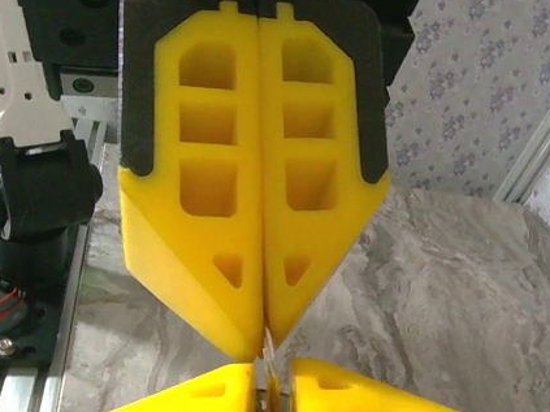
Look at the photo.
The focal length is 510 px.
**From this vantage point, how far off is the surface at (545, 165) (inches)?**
35.2

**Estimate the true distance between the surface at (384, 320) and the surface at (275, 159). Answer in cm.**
50.2

